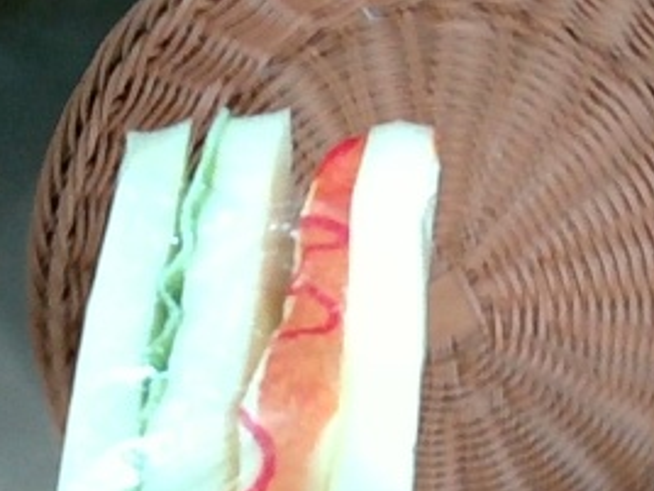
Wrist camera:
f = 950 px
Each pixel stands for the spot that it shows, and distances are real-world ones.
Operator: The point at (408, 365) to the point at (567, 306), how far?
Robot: 25 cm.
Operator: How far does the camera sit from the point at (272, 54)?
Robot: 35 cm.
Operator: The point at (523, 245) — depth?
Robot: 35 cm.
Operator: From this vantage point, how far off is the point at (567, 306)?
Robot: 35 cm.
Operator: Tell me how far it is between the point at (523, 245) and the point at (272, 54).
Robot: 11 cm.
